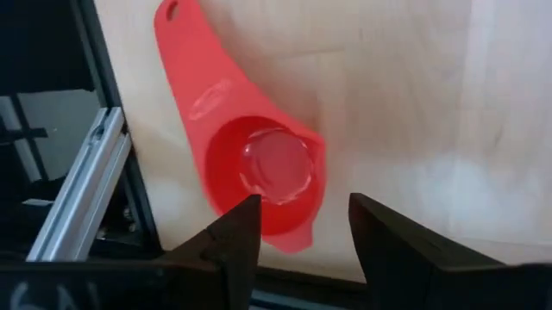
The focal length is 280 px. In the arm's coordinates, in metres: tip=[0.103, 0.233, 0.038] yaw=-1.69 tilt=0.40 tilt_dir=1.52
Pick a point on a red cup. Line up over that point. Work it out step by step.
Red cup: pixel (258, 164)
Where the gripper would land: (328, 164)
Error right in the picture ≈ -0.034 m
Error up in the picture ≈ 0.000 m
Picture right, in the arm's axes = (cos(yaw), sin(yaw)) = (cos(-1.69), sin(-1.69)) = (-0.119, -0.993)
Picture up, in the arm's axes = (-sin(yaw), cos(yaw)) = (0.993, -0.119)
Move = error right · picture right + error up · picture up = -0.034 · (-0.119, -0.993) + 0.000 · (0.993, -0.119) = (0.004, 0.034) m
New position = tip + move = (0.103, 0.233) + (0.004, 0.034) = (0.107, 0.267) m
Distance to move = √(0.004² + 0.034²) = 0.034 m
Lined up before the move (within 0.02 m)? 0.034 ≥ 0.02, so no
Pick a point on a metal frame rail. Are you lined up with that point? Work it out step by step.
Metal frame rail: pixel (82, 189)
Where the gripper would land: (328, 164)
Error right in the picture ≈ -0.130 m
Error up in the picture ≈ -0.019 m
Picture right, in the arm's axes = (cos(yaw), sin(yaw)) = (cos(-1.69), sin(-1.69)) = (-0.119, -0.993)
Picture up, in the arm's axes = (-sin(yaw), cos(yaw)) = (0.993, -0.119)
Move = error right · picture right + error up · picture up = -0.130 · (-0.119, -0.993) + (-0.019) · (0.993, -0.119) = (-0.003, 0.131) m
New position = tip + move = (0.103, 0.233) + (-0.003, 0.131) = (0.100, 0.364) m
Distance to move = √((-0.003)² + 0.131²) = 0.131 m
Lined up (within 0.02 m)? 0.131 ≥ 0.02, so no
